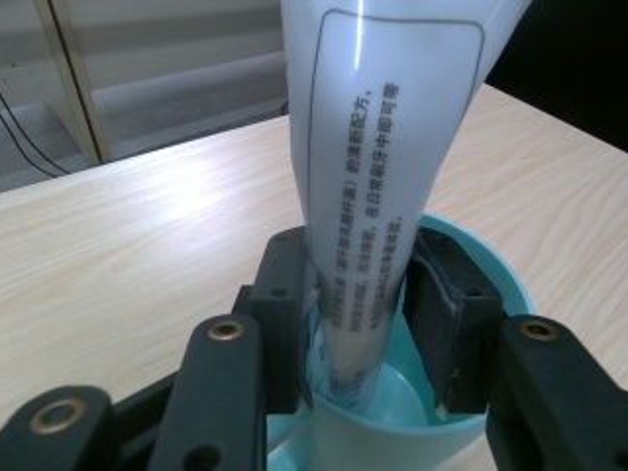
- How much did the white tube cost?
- The photo gives no way to tell what the tube cost.
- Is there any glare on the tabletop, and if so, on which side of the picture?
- Yes, on the left side
- Now determine: the mug at (401, 444) or the surface at (32, 48), which is farther from the camera? Tell me briefly.
- The surface at (32, 48) is farther.
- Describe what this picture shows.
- A black two-fingered gripper holds a white tube with Chinese text in a light teal cup on a pale wooden table.
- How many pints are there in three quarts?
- There are six pints in three quarts.
